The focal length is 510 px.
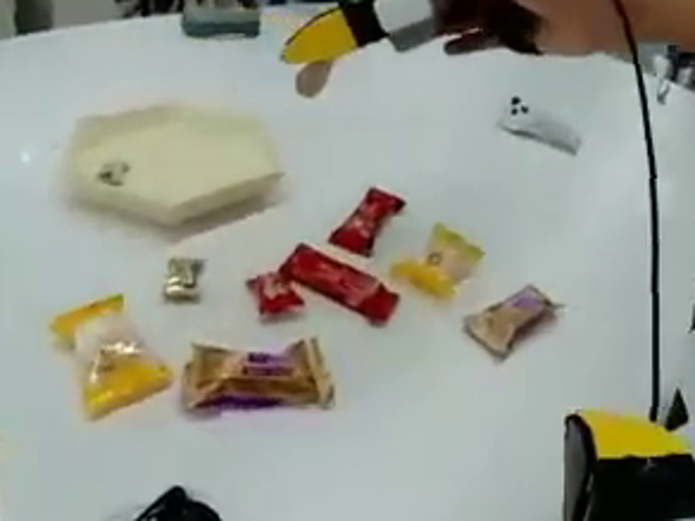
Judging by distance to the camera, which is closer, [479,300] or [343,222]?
[479,300]

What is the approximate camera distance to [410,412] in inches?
11.22

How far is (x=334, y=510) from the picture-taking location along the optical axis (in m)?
0.228

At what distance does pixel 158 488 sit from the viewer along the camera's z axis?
217mm

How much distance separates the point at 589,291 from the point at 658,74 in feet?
5.086

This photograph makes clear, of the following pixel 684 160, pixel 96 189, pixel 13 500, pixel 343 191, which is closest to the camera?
pixel 13 500

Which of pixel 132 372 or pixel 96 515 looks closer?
pixel 96 515

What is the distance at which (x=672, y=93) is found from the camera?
129.9cm

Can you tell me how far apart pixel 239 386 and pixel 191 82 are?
553mm

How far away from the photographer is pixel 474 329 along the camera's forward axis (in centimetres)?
34.2

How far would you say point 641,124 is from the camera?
2.934 feet

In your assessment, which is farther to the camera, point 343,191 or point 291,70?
point 291,70

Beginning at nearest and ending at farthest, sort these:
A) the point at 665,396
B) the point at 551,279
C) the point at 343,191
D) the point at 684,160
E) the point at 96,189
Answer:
the point at 665,396 < the point at 96,189 < the point at 551,279 < the point at 343,191 < the point at 684,160

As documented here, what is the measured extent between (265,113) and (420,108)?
0.788 feet

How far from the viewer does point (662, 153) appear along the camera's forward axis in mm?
762

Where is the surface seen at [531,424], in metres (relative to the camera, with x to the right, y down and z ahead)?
(0.115, 0.103, 0.287)

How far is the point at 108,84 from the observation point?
0.626m

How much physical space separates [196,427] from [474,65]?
3.186ft

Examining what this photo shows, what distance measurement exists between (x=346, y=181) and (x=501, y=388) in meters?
0.266

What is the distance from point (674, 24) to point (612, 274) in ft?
0.821

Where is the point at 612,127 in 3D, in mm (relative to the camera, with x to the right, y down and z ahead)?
(506, -227, 829)

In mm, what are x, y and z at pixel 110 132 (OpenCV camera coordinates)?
(-244, -130, 469)

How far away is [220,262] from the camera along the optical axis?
0.364 metres
